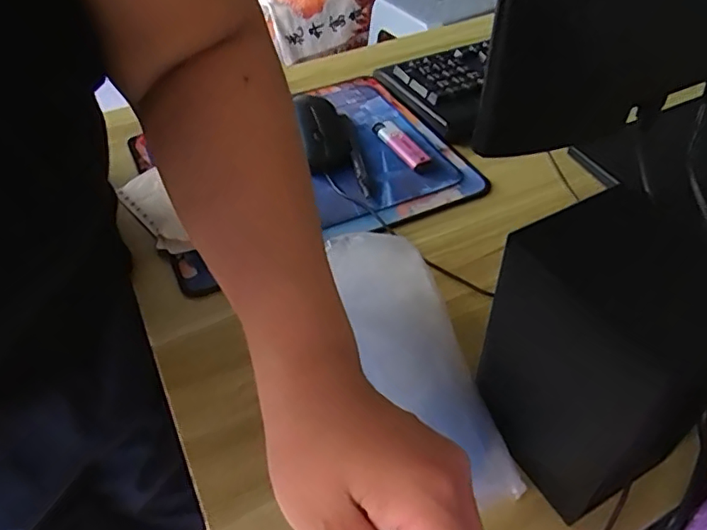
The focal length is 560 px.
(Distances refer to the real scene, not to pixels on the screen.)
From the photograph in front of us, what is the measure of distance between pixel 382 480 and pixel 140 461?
1.584 feet

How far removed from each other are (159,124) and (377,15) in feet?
4.465

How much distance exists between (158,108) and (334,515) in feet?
0.679

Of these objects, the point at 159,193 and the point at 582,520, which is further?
the point at 159,193

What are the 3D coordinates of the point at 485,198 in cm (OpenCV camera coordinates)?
(11.8, -6.0, 50.0)

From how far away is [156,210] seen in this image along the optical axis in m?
0.496

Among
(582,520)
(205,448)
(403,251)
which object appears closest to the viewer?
(582,520)

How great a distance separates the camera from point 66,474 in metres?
0.448

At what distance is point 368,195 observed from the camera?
494 mm

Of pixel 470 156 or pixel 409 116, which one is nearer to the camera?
pixel 470 156

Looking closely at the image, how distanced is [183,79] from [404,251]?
0.603 feet

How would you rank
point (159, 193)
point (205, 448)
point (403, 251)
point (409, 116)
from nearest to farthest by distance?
point (205, 448)
point (403, 251)
point (159, 193)
point (409, 116)

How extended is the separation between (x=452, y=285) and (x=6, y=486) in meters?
0.365

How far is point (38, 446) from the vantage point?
1.383 ft

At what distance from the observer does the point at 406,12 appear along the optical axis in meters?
1.379

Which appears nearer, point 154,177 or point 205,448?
point 205,448

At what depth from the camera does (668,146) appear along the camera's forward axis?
43.1 cm

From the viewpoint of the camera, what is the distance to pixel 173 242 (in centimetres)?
45.5

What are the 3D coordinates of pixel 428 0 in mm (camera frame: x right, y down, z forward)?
(193, -683, 1448)

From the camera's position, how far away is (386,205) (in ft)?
1.614

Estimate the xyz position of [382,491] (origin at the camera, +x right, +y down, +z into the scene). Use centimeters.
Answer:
(1.0, 7.7, 19.2)

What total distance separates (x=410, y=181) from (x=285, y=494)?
355mm

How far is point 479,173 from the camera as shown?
1.710 feet
